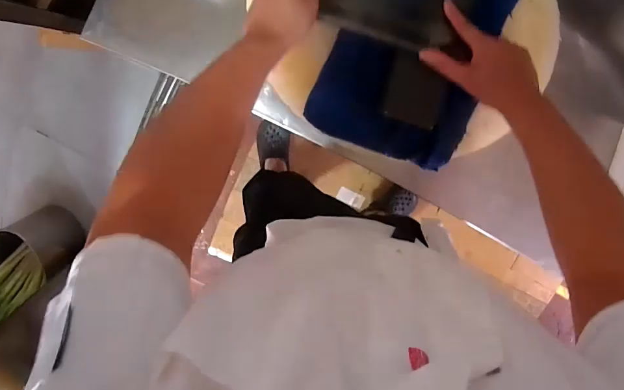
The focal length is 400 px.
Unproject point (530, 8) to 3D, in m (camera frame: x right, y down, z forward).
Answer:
(0.322, -0.303, 0.503)

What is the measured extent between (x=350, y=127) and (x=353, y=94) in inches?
1.92

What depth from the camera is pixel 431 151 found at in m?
0.547

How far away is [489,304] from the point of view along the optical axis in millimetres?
328

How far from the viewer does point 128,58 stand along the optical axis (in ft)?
1.961

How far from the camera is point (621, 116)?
686mm

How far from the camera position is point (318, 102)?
1.893 ft

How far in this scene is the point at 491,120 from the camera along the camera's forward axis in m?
0.540

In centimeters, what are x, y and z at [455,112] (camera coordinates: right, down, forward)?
(19.9, -12.1, 53.0)

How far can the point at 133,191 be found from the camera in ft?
0.946

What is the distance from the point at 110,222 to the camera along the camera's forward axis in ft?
0.930

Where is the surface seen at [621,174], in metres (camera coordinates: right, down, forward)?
(0.556, -0.057, 0.567)

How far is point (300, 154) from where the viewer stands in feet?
4.593
